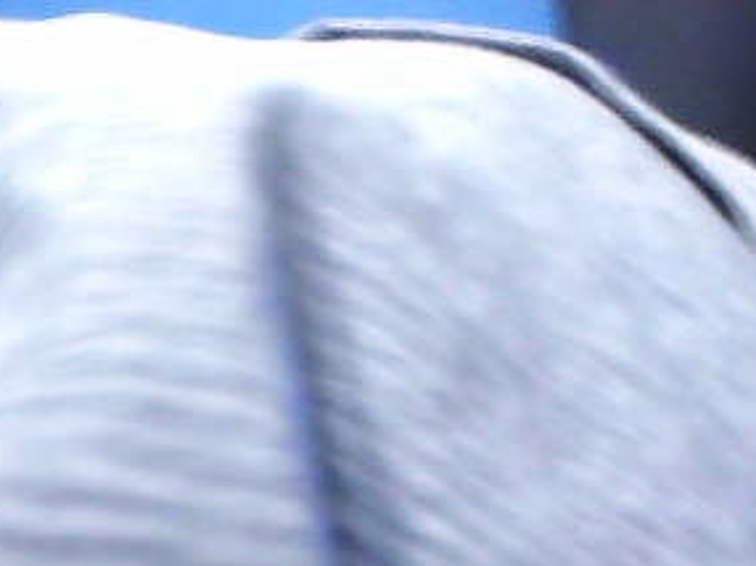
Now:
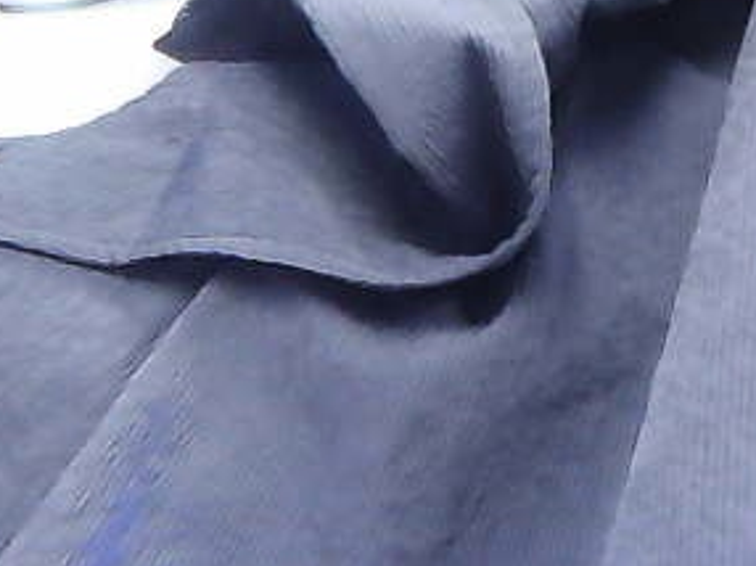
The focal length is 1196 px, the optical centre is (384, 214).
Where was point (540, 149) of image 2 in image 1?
out of view
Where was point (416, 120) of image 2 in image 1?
out of view
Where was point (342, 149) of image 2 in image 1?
out of view
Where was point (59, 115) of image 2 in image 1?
out of view
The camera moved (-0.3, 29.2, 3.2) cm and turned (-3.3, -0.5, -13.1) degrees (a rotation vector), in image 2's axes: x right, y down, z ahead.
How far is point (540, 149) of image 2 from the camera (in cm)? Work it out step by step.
Same point in image 1: out of view, so can't triangulate
Estimated depth ≈ 23.5 cm
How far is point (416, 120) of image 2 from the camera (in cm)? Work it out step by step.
Same point in image 1: out of view, so can't triangulate
Estimated depth ≈ 23.9 cm
